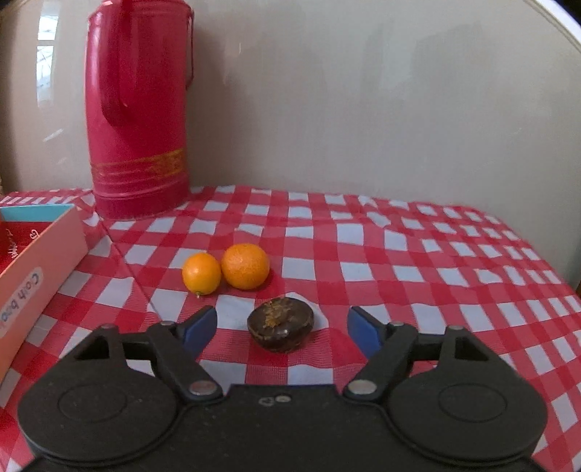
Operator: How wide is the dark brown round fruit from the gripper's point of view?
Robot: 4.0 cm
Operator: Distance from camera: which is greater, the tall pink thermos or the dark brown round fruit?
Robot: the tall pink thermos
